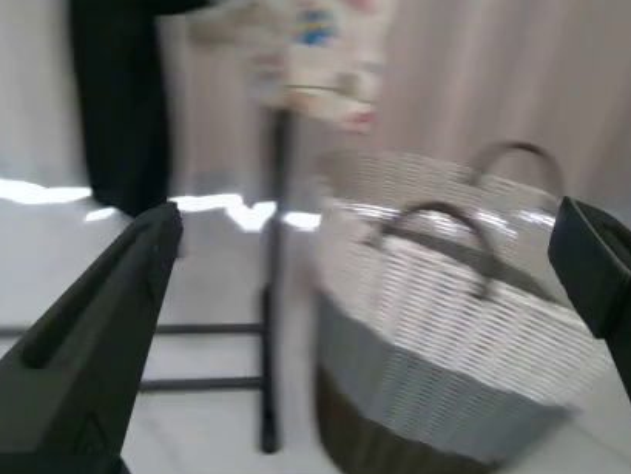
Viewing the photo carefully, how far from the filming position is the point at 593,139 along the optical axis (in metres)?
1.54

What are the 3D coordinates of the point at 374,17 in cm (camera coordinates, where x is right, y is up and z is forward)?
(6.7, 25.2, 56.8)

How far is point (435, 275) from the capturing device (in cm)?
59.4

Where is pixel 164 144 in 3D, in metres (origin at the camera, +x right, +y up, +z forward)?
(-0.200, 0.123, 0.665)

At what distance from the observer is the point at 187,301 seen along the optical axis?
1.18 meters

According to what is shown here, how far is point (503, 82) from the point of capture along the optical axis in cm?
137.7

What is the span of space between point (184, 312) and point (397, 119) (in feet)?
2.56

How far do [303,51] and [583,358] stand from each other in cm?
50.1

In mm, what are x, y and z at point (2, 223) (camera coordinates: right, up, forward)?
(-818, 37, 1323)

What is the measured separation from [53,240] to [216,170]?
0.49 m

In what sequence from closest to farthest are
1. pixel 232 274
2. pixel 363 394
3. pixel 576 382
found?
pixel 576 382, pixel 363 394, pixel 232 274

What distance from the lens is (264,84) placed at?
2.304 ft

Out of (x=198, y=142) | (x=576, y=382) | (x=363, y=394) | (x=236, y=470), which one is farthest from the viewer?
(x=198, y=142)

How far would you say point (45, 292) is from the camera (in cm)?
114.2

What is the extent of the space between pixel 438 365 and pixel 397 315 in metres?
0.08

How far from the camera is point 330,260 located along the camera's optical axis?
718 mm

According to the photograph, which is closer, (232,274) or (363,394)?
(363,394)

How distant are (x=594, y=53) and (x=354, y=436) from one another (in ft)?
4.07

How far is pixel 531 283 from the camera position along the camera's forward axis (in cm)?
84.5

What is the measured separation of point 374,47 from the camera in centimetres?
57.5

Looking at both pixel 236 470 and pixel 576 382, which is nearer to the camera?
pixel 576 382

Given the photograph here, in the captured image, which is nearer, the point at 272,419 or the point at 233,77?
the point at 272,419

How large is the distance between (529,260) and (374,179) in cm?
30.0
